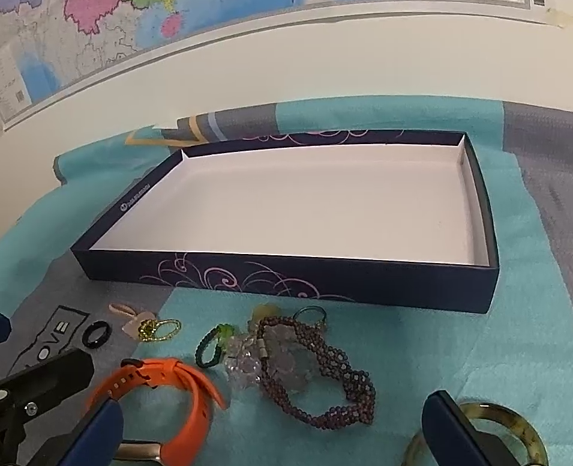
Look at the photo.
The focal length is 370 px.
Which is closer to the camera if you compare pixel (x=299, y=397) and pixel (x=356, y=25)? pixel (x=299, y=397)
pixel (x=36, y=336) further than 10 cm from cam
Answer yes or no. yes
does the camera sit more than 16 cm from pixel (x=270, y=247)
Answer yes or no. yes
Need the closer of pixel (x=386, y=378) and pixel (x=495, y=194) to the camera. pixel (x=386, y=378)
